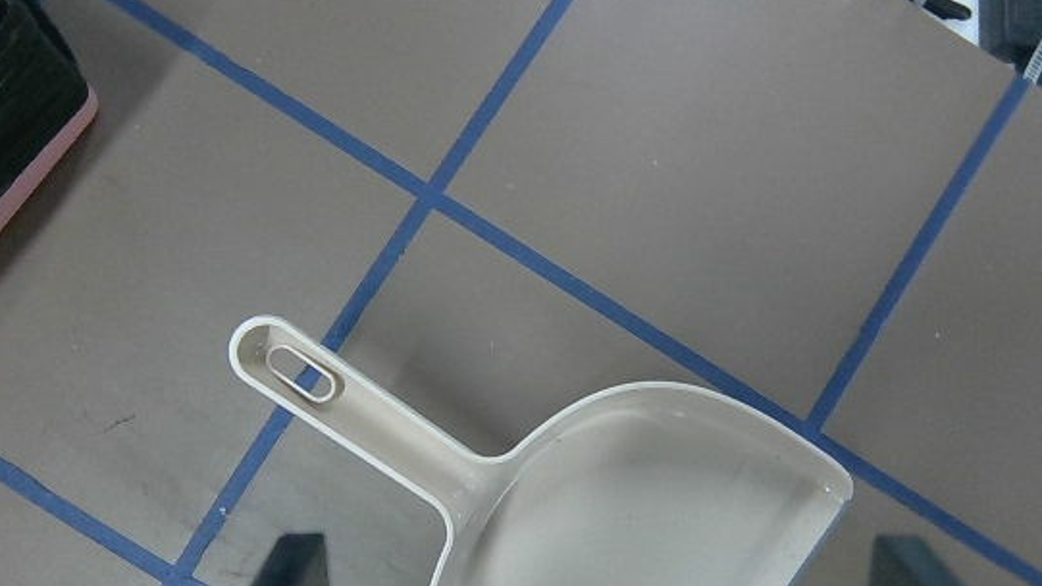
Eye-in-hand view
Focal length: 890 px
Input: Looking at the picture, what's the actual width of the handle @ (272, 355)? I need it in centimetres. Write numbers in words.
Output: four centimetres
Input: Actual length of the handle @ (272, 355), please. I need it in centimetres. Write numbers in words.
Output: fifteen centimetres
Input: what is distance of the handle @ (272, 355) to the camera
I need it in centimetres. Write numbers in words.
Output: forty-seven centimetres
